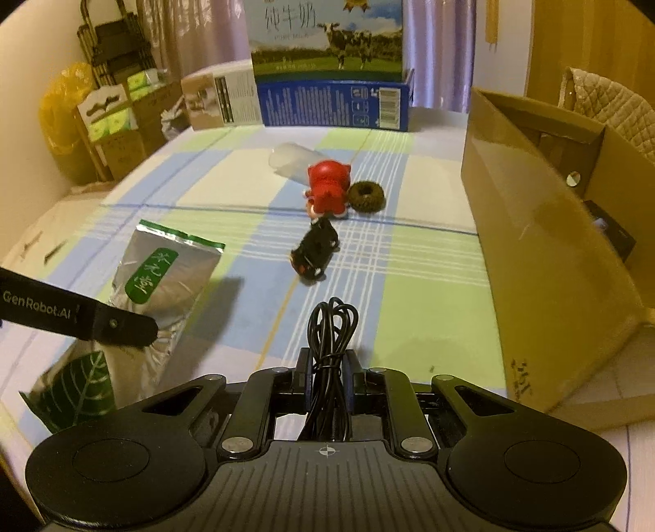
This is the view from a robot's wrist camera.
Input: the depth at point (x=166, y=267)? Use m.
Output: Roughly 0.197 metres
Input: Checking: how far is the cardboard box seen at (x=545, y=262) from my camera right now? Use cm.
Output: Roughly 13.5 centimetres
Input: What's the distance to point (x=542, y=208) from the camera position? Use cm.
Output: Roughly 13.5 centimetres
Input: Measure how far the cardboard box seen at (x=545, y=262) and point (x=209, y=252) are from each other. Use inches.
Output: Roughly 8.7 inches
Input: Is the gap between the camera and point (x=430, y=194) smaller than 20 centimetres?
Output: No
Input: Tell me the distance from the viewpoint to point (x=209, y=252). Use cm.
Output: Roughly 21.7 centimetres
